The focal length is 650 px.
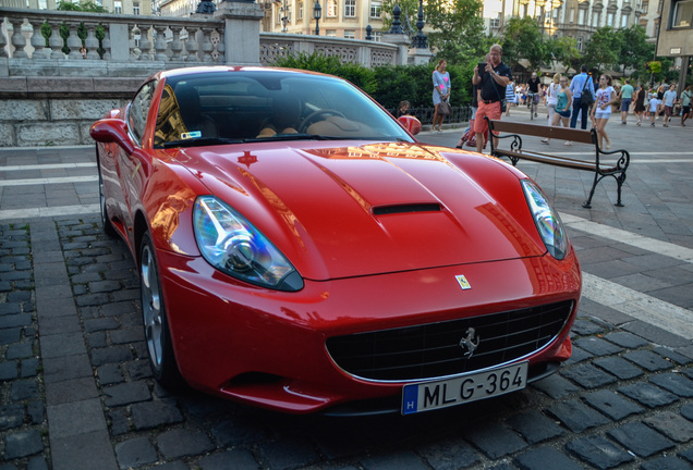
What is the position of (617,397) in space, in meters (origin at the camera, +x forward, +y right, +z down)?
(2.93, 1.22, 0.74)

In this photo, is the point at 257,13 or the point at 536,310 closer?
the point at 536,310

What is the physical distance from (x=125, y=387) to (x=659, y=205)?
21.6 ft

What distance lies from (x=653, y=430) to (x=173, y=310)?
6.54 ft

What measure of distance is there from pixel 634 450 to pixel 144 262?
2.28m

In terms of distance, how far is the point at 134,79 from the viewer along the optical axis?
12102 millimetres

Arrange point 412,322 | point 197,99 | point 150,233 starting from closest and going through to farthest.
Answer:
point 412,322 → point 150,233 → point 197,99

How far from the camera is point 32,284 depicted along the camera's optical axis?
4.32 metres

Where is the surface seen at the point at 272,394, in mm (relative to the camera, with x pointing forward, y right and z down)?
(2314, -263, 570)

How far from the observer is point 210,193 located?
2.67 metres

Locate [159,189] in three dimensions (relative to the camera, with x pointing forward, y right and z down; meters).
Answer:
(2.93, -0.85, -0.20)

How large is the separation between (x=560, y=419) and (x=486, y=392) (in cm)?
52

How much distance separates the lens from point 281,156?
316 centimetres

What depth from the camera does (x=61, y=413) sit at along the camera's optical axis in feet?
8.76

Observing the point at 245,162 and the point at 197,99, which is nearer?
the point at 245,162

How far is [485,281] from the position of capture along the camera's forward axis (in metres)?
2.43

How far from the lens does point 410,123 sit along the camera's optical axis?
14.2 feet

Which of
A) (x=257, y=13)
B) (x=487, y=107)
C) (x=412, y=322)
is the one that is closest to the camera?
(x=412, y=322)

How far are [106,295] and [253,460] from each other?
2.16 meters

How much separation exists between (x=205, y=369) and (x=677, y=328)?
283cm

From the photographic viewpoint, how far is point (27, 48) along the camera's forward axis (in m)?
36.6

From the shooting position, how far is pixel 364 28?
7506cm
